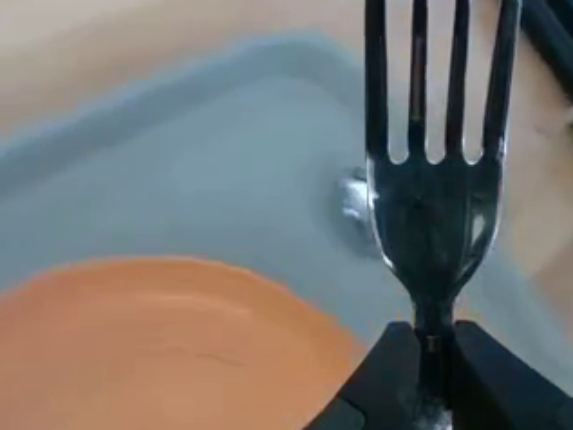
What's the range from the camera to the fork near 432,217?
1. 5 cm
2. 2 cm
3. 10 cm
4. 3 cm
3.
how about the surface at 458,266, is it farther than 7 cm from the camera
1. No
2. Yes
2.
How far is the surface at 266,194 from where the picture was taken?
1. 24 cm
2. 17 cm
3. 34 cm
3.
